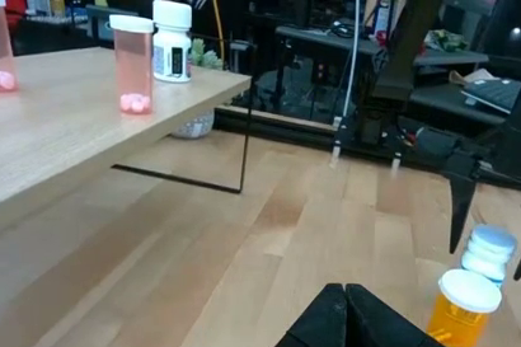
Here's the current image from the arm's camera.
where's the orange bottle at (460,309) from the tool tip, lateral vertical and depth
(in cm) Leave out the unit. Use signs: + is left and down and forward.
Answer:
(-10.5, 10.5, 17.6)
